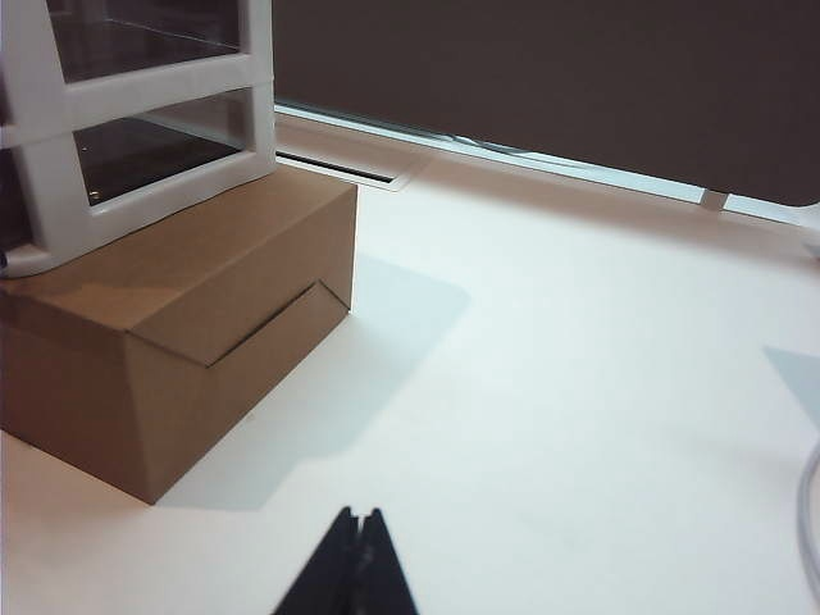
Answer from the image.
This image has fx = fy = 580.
How far sideways must you move the gripper to be aligned with the cardboard box at pixel column 141, row 346?
A: right 93 mm
B: left 93 mm
B
The cardboard box at pixel column 141, row 346: how far in front of the fingers, along the direction the hand points?
A: 40 mm
B: 65 mm
C: 108 mm
D: 179 mm
C
